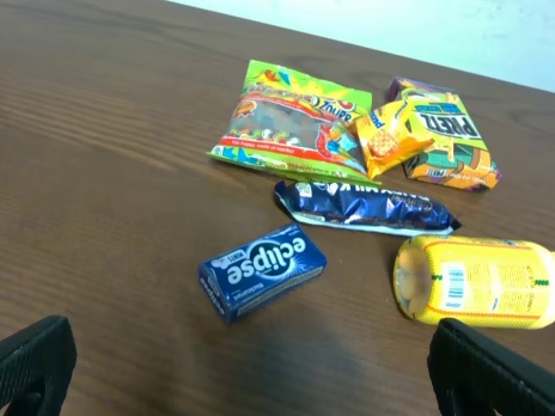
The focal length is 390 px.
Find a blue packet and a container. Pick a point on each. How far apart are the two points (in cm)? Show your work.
Blue packet: at (340, 206), depth: about 29.8 cm
Container: at (489, 282), depth: about 22.8 cm
Gap across the image: about 8.5 cm
Depth gap = 29.8 - 22.8 = 7.0 cm
Distance = sqrt(gap across the image^2 + depth gap^2) = sqrt(8.5^2 + 7.0^2) = 11.0 cm
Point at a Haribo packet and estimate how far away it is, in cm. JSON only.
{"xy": [287, 139], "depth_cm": 33.8}
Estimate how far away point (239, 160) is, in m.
0.325
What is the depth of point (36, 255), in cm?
25.7
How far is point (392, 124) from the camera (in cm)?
35.1
